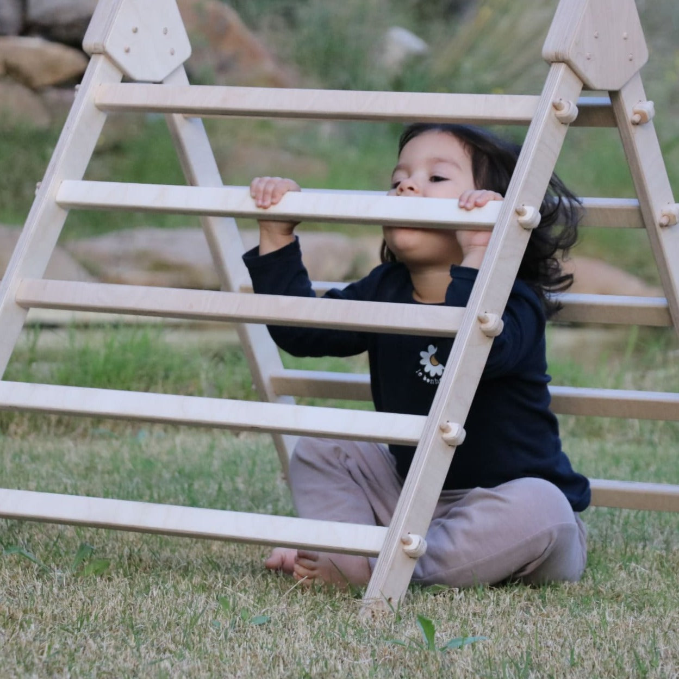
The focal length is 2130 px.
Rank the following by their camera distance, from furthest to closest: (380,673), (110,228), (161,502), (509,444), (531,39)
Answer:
(531,39)
(110,228)
(161,502)
(509,444)
(380,673)

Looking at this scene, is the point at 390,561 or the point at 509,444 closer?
the point at 390,561

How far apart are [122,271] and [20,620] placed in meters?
6.14

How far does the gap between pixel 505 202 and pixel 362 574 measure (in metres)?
0.66

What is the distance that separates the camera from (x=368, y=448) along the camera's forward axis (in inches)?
155

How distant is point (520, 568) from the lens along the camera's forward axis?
3338 millimetres

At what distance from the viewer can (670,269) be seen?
3.44 metres

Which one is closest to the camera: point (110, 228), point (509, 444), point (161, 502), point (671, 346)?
point (509, 444)

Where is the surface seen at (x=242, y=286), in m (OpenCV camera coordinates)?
(-0.19, -0.10, 4.08)

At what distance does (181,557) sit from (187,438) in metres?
2.80

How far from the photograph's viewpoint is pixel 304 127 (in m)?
11.8

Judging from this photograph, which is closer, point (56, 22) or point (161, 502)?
point (161, 502)

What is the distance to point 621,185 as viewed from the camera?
1087 centimetres

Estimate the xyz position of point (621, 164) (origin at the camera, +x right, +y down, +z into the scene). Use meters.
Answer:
(1.46, -0.91, 11.04)

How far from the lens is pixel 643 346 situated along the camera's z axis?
333 inches

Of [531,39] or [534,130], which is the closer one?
[534,130]

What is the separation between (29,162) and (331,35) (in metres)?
2.92

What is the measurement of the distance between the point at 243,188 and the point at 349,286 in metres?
0.79

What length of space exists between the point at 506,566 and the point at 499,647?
71 cm

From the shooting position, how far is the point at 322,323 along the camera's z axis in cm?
292

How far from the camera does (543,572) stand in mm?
3383

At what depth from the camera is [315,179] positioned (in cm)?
1061

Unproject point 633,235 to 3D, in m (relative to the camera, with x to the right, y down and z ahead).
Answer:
(1.42, -0.50, 10.30)
